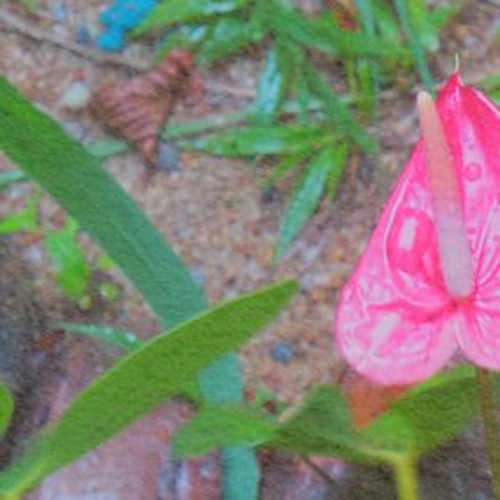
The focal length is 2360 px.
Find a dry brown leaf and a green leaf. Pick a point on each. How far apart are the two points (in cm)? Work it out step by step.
Dry brown leaf: pixel (146, 102), depth ≈ 108.8 cm
Green leaf: pixel (383, 435), depth ≈ 77.4 cm
Offset across the image ≈ 17.4 cm
Depth offset = 108.8 − 77.4 = 31.4 cm
Straight-line distance = √(offset across the image² + depth offset²) = √(17.4² + 31.4²) = 35.9 cm
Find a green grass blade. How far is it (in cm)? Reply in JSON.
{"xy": [257, 141], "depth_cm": 107.4}
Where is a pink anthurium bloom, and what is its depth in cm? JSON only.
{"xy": [465, 250], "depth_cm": 69.7}
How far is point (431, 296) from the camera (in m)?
0.706
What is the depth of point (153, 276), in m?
0.868
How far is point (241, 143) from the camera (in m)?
1.076
